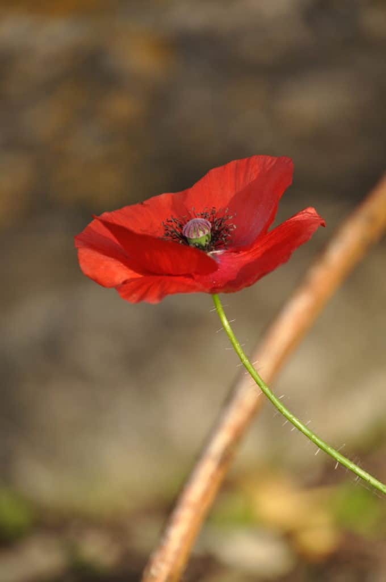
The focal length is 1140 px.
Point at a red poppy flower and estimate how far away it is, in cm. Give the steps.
Location: (197, 234)
Edge pixels: (82, 269), (312, 208)
Span in the image = √((312 - 82)² + (269 - 208)²) = 238 px
Real span ≈ 6.4 cm
Depth = focal length × real span / span in the image = 1140 × 6.4 / 238 = 30.7 cm
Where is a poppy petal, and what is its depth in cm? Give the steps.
Location: (262, 254)
Edge pixels: (206, 290), (320, 217)
Span in the image = √((320 - 206)² + (290 - 217)²) = 135 px
Real span ≈ 3.4 cm
Depth = focal length × real span / span in the image = 1140 × 3.4 / 135 = 28.7 cm
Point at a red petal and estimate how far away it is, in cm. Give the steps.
Location: (217, 197)
Edge pixels: (102, 218), (290, 179)
Span in the image = √((290 - 102)² + (218 - 179)²) = 192 px
Real span ≈ 5.4 cm
Depth = focal length × real span / span in the image = 1140 × 5.4 / 192 = 32.1 cm
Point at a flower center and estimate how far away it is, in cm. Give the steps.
Location: (201, 229)
Edge pixels: (163, 229), (235, 228)
Span in the image = √((235 - 163)² + (229 - 228)²) = 72 px
Real span ≈ 2.1 cm
Depth = focal length × real span / span in the image = 1140 × 2.1 / 72 = 33.2 cm
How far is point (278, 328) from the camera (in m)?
0.438
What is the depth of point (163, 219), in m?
0.329
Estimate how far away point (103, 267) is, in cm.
30.0
